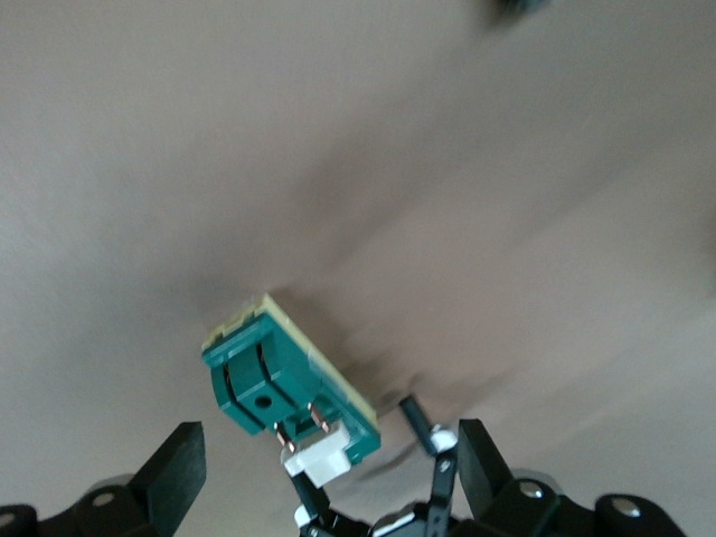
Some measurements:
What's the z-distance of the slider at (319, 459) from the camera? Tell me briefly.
Looks like 23.4 centimetres.
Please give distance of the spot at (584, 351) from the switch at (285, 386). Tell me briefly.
Estimated: 20.7 centimetres.
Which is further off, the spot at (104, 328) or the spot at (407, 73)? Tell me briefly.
It's the spot at (104, 328).
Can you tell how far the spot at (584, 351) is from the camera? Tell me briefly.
The camera is 29.5 centimetres from the spot at (584, 351).
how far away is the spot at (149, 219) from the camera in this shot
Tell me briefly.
Maybe 21.6 centimetres.
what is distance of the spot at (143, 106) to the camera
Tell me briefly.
I'd estimate 19.2 centimetres.
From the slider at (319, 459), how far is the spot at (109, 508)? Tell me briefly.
Somewhere around 14.7 centimetres.
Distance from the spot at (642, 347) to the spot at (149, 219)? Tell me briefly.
32.4 centimetres
